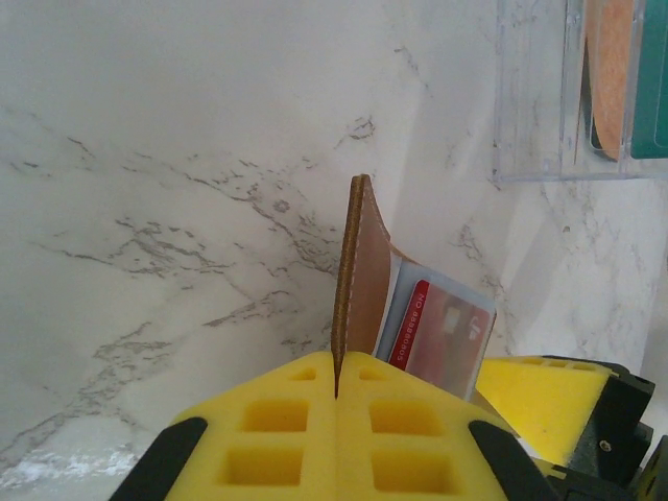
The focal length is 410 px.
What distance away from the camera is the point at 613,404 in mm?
182

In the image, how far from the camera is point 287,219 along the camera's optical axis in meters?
0.128

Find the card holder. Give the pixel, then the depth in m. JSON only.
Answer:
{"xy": [360, 267], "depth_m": 0.107}

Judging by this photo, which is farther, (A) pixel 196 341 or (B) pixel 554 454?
(B) pixel 554 454

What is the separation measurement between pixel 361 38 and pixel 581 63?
0.222 meters

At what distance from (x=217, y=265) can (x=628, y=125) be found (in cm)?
22.9

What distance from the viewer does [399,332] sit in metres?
0.155

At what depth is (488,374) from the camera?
218 mm

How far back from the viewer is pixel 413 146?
0.549ft

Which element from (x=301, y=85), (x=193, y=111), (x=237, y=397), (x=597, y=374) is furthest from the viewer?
(x=597, y=374)

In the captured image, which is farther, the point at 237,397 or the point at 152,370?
the point at 152,370

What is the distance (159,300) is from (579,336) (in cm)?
36.9

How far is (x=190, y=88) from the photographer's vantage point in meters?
0.103

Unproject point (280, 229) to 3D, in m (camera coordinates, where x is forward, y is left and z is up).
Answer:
(0.127, 0.016, 0.006)

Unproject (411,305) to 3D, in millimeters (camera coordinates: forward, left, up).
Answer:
(157, -30, -22)

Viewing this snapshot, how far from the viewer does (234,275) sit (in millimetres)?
118

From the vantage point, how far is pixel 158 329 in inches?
4.12
